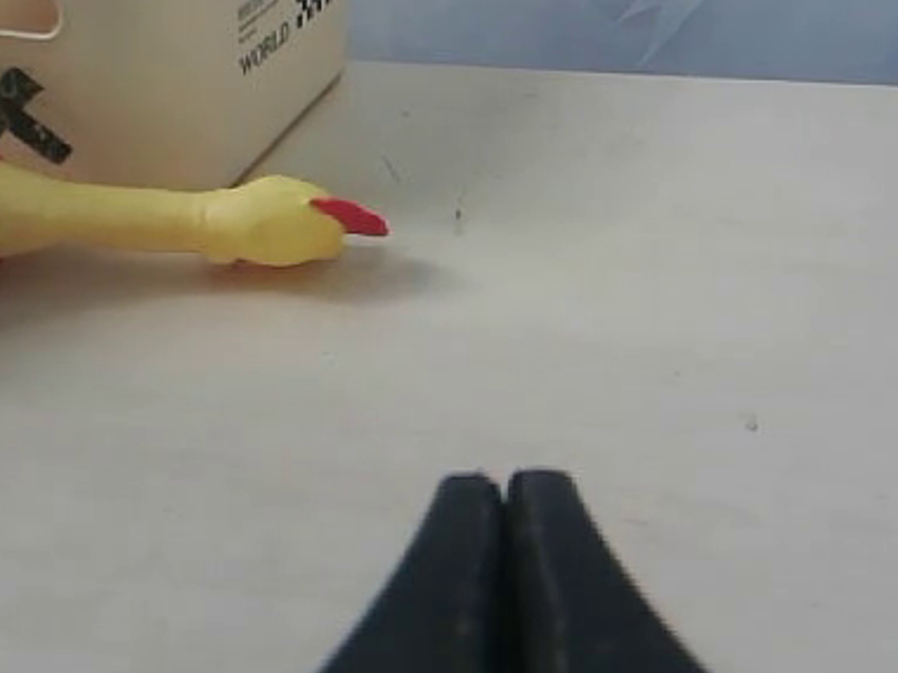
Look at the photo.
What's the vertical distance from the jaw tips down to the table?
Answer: 185 mm.
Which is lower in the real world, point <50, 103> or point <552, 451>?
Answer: Point <552, 451>.
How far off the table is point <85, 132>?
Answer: 51 mm.
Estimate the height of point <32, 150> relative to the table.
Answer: 39 mm.
